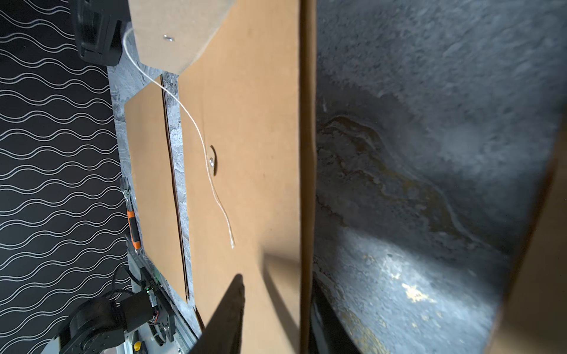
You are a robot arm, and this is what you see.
**Question:** Which one's further back, pixel (156, 81) or pixel (508, 40)? Reply in plain English.
**Answer:** I think pixel (156, 81).

**Question:** Give me the depth of pixel (435, 290). Answer in millimetres. Reply in plain English.
**Answer:** Somewhere near 96 millimeters.

**Question:** Could you estimate how far pixel (96, 138) is from the camera, in millimetres? Reply in plain English.
**Answer:** 588 millimeters.

**Question:** camera to pixel (58, 79) distance pls
Answer in millimetres. Reply in plain English.
**Answer:** Estimated at 522 millimeters.

**Question:** Depth to pixel (475, 256), please. Answer in millimetres. Reply in plain English.
**Answer:** Maybe 85 millimeters.

**Question:** Is pixel (337, 117) nearer than 80 millimeters to the camera or not? (yes/no)
**Answer:** No.

